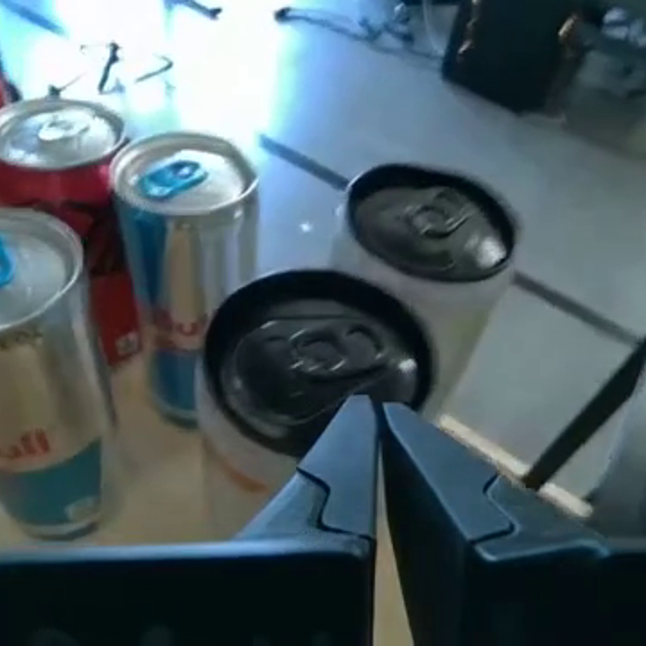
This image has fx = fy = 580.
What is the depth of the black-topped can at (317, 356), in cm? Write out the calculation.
Physical size ~ 6.3 cm
Edge pixels: (203, 432), (399, 302)
Apparent size = sqrt((399 - 203)**2 + (432 - 302)**2) = 235 px
Depth = focal length * physical size / apparent size = 580 * 6.3 / 235 = 15.5 cm
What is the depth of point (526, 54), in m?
2.531
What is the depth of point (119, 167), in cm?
20.5
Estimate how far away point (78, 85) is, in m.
2.299
